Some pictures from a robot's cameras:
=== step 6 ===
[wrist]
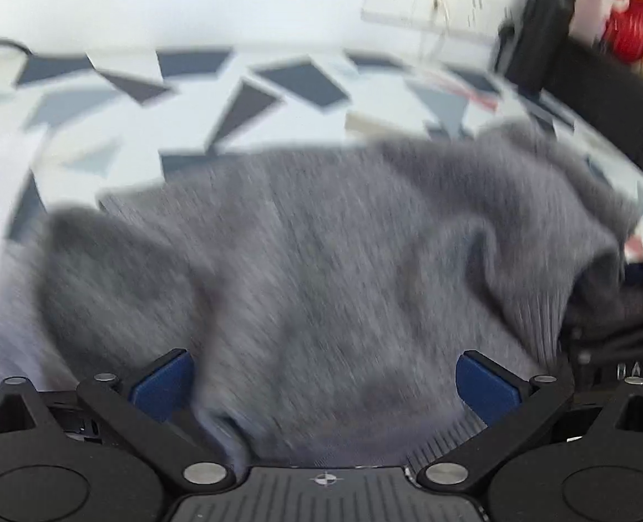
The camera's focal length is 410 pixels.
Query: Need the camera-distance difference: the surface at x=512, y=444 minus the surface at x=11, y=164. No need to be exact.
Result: -18 centimeters
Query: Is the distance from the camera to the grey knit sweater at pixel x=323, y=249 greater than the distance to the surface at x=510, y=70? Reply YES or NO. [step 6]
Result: NO
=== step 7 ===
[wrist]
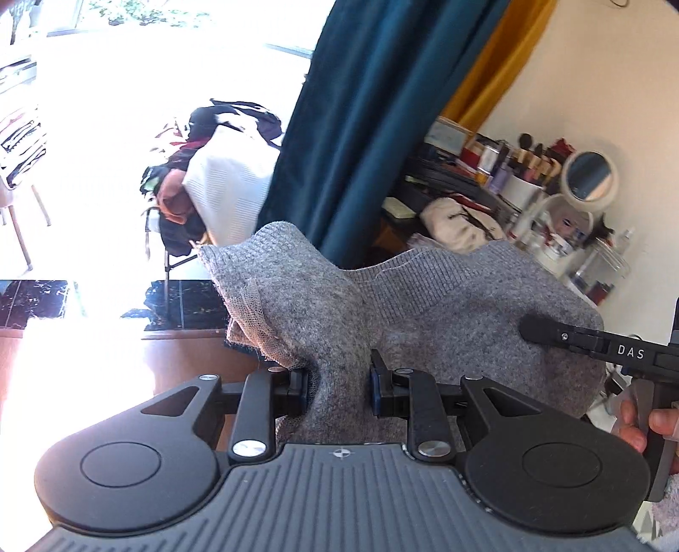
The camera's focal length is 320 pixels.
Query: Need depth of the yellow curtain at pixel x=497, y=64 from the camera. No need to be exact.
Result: 76 centimeters
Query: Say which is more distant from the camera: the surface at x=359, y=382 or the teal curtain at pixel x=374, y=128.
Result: the teal curtain at pixel x=374, y=128
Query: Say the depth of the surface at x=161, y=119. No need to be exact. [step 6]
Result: 33 centimeters
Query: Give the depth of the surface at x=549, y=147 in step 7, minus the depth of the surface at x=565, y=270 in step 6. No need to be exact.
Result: 64 centimeters
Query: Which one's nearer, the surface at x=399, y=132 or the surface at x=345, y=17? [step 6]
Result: the surface at x=399, y=132
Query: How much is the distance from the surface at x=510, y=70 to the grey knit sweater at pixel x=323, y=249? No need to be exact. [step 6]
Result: 62 centimeters
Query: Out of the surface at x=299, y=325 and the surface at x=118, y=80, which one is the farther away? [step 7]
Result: the surface at x=118, y=80
